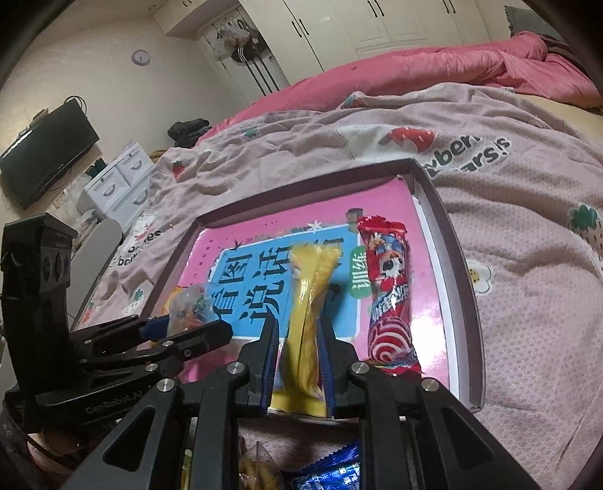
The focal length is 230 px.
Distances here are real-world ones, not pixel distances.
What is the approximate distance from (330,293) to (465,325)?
101mm

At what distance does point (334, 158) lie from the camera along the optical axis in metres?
0.315

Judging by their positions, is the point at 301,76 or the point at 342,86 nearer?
the point at 342,86

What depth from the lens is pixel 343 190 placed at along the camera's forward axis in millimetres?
245

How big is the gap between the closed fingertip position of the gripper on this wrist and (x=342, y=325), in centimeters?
3.8

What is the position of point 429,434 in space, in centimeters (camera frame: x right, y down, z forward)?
(3.9, 5.1, 4.7)

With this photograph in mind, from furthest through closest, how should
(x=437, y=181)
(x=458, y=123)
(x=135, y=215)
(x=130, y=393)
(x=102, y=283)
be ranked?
(x=135, y=215), (x=102, y=283), (x=458, y=123), (x=437, y=181), (x=130, y=393)

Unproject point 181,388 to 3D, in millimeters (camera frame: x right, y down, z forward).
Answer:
(-43, 46, 69)

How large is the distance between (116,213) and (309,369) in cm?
148.5

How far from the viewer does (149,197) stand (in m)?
0.622

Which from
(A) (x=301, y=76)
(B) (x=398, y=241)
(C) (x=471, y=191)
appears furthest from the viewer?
(A) (x=301, y=76)

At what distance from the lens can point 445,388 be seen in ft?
0.198

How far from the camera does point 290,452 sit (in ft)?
0.357

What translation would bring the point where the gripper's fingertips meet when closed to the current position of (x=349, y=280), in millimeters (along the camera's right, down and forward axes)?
(38, -24, 46)

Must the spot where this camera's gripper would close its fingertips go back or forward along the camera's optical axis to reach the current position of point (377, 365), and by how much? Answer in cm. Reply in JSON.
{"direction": "back", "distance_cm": 2.0}

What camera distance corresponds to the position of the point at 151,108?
148.1 centimetres

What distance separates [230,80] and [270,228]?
343.7 centimetres

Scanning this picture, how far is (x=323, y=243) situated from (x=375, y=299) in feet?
0.306

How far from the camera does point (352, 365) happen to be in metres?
0.079

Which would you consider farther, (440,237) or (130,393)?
(440,237)

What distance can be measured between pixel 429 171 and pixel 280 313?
0.684 ft

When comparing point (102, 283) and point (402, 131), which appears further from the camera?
point (102, 283)

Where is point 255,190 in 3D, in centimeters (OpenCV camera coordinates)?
(-6.7, -11.3, 34.3)

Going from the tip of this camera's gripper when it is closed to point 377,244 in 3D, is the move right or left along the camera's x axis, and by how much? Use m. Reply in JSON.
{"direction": "right", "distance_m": 0.051}

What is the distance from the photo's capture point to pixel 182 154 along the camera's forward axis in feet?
2.015

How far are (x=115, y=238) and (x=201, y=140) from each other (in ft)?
2.542

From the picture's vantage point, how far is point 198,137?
5.691 feet
